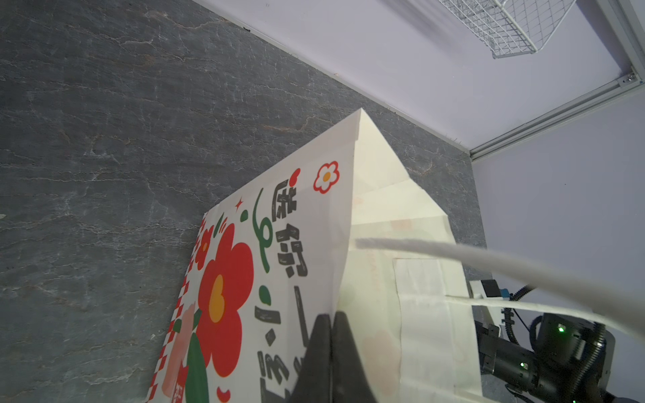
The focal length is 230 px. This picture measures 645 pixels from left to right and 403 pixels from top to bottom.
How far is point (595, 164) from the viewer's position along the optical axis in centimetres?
58.4

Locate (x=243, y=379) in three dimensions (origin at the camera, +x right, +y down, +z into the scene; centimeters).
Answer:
(-4.2, 8.6, 11.4)

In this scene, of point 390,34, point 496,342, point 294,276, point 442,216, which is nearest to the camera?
point 294,276

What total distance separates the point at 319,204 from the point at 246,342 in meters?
0.081

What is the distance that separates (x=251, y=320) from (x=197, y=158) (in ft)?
0.957

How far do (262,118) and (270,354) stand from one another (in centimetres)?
38.6

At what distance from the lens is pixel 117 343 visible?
24.9cm

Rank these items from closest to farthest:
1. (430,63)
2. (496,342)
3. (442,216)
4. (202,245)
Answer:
(442,216), (202,245), (496,342), (430,63)

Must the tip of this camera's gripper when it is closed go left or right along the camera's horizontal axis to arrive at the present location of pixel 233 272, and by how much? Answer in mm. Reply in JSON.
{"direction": "left", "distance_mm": 65}

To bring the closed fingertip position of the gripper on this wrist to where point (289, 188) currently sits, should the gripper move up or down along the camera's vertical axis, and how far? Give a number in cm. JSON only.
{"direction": "up", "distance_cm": 5.7}

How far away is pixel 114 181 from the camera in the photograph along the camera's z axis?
28.6cm

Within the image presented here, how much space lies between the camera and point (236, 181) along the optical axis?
0.362 m

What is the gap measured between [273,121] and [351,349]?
413 millimetres

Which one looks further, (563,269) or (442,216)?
(563,269)

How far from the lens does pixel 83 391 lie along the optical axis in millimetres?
228

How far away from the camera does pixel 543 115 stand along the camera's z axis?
26.59 inches

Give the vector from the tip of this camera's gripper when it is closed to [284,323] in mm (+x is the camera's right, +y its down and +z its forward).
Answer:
(-19, 3, 10)

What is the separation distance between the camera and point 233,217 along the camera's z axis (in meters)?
0.196

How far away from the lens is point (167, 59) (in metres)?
0.362

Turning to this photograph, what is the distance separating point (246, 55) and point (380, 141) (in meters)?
0.422

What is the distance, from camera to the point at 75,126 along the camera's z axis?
28.2 cm

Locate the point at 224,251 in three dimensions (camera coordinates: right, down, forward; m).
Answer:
(-0.083, 0.040, 0.184)

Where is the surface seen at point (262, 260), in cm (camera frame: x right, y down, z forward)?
(-3.8, 3.4, 13.4)

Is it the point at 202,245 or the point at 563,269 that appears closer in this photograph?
the point at 202,245

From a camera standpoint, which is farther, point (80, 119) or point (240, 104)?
point (240, 104)

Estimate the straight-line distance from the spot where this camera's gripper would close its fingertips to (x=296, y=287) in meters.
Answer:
0.022

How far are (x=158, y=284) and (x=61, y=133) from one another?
20.6 centimetres
